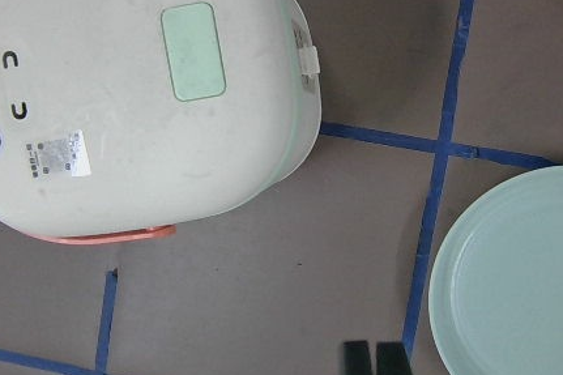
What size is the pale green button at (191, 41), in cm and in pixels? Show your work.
Real span ≈ 4.4 cm
Endpoints: (185, 6), (201, 98)
Span in pixels = √((201 − 185)² + (98 − 6)²) = 93 px
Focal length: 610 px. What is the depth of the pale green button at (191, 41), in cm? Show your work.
Depth = focal length × real span ÷ span in pixels = 610 × 4.4 ÷ 93 = 28.9 cm
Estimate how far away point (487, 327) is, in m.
0.457
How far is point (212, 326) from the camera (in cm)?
49.8
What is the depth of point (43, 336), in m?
0.521
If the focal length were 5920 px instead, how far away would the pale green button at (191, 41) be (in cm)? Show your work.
Depth = focal length × real span ÷ span in pixels = 5920 × 4.4 ÷ 93 = 280.1 cm
